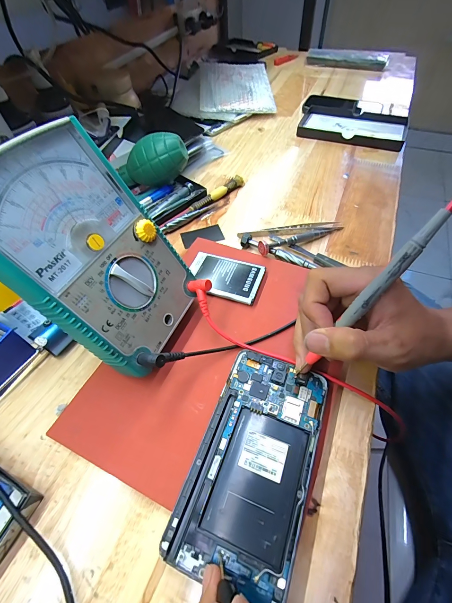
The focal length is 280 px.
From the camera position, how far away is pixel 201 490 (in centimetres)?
19.0

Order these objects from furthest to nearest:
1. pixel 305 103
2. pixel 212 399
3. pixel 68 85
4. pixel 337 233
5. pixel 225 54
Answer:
1. pixel 225 54
2. pixel 305 103
3. pixel 68 85
4. pixel 337 233
5. pixel 212 399

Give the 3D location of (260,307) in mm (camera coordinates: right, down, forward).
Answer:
(34, 6, 280)

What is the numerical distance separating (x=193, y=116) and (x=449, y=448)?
68.1cm

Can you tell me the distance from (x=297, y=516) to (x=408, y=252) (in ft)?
0.582

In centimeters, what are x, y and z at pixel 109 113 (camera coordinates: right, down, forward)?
(-19.1, -30.7, 46.5)

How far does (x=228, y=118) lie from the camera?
0.550 m

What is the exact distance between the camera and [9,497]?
185mm

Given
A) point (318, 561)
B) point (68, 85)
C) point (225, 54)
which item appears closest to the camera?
point (318, 561)

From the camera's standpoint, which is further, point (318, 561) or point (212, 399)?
point (212, 399)

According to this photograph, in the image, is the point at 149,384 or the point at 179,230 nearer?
the point at 149,384

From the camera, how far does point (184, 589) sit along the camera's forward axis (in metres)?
0.171

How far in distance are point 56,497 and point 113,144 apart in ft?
1.434

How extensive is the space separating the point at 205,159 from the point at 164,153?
12.3 cm

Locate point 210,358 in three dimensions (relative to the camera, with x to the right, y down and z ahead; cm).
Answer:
(-1.4, 5.0, 25.0)

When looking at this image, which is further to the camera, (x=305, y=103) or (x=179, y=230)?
(x=305, y=103)

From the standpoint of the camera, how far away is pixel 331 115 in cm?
56.2

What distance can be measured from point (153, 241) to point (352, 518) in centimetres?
24.4

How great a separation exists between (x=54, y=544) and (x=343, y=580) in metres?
0.181

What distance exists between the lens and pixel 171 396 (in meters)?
0.232

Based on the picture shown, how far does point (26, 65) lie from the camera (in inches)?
16.28

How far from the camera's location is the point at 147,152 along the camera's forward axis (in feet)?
1.181

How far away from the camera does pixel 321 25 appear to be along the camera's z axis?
1.652 m
